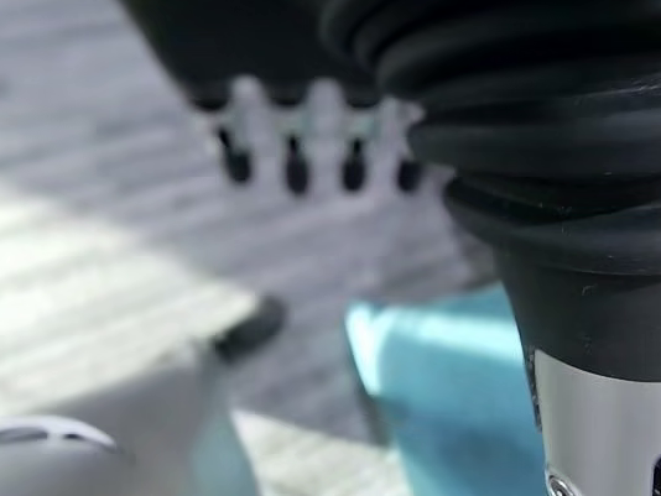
(1) Going by depth from the camera, is the spot at <331, 4> the nearer one relative to the spot at <155, 53>?
Solution: yes
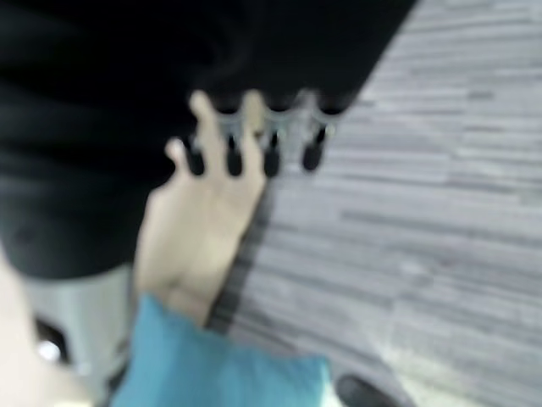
(2) Going by depth from the camera, is the spot at <329, 336> the nearer one relative to the spot at <410, 391>?
Solution: no
